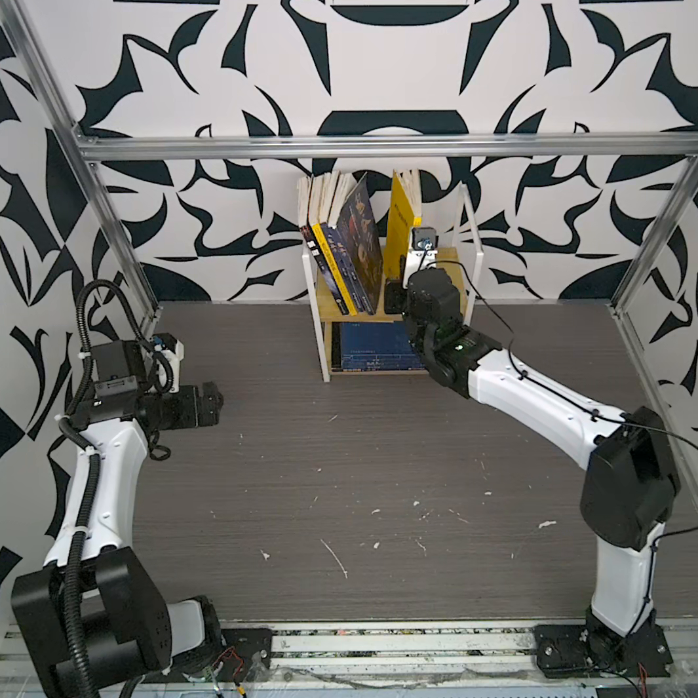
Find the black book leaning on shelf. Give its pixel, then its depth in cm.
(319, 256), 82.5 cm
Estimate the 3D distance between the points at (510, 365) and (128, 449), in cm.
45.3
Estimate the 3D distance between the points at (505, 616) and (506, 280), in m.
0.769
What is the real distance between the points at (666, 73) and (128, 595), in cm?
110.7
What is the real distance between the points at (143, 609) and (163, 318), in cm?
91.8
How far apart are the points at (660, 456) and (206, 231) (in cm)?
98.5
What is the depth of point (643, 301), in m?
1.216
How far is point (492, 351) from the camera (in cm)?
64.2
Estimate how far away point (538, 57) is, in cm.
85.7
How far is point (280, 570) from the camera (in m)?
0.862
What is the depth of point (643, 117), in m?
0.942
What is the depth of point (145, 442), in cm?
58.7
